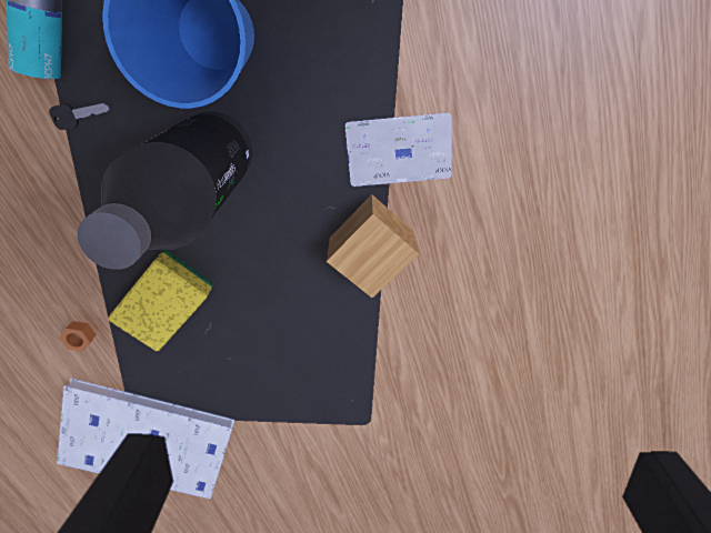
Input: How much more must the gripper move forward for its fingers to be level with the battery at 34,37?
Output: 294 mm
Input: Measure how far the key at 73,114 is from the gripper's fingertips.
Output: 404 mm
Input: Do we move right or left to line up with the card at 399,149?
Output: right
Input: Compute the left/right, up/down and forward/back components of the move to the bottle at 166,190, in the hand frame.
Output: 115 mm to the left, 7 mm up and 175 mm forward
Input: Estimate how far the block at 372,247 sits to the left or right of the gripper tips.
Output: 1 mm to the left
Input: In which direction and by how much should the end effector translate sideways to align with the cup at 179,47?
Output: 146 mm to the left
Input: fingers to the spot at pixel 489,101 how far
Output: 343 mm
